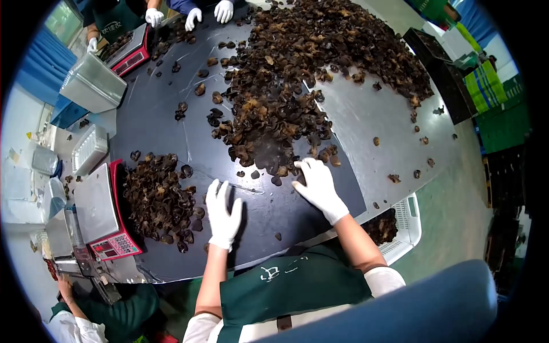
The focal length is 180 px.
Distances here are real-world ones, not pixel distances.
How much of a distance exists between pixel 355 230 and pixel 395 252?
0.680m

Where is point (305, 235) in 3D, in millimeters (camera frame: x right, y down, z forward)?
(102, 169, 454)

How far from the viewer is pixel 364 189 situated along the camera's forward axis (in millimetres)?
463

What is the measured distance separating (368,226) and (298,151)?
27.66 inches

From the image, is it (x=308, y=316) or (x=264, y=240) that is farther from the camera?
(x=264, y=240)

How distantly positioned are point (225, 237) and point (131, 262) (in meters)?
0.450

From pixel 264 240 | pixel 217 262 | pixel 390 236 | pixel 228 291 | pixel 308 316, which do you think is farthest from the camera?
pixel 390 236

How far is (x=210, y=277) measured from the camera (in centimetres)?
33.9

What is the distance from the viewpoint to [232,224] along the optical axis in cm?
37.7

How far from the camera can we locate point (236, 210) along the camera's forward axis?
0.390 meters

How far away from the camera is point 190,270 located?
44.4 centimetres

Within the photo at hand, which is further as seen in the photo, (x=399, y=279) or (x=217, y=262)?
(x=217, y=262)

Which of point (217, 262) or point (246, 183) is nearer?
point (217, 262)

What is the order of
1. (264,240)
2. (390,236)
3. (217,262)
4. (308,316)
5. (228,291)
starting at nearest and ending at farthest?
(308,316) < (228,291) < (217,262) < (264,240) < (390,236)

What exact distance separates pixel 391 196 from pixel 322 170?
0.279 meters

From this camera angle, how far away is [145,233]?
0.440 metres

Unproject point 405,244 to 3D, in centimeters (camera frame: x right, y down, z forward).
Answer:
(79.0, 40.4, 71.7)

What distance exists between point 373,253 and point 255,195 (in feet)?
1.087

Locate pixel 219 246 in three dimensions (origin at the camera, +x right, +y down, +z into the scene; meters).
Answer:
(-0.108, 0.164, 0.361)

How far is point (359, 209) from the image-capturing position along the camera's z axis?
455 mm

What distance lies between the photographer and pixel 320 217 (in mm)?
455

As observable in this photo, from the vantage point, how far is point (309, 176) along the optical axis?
412 mm

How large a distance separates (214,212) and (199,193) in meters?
0.103
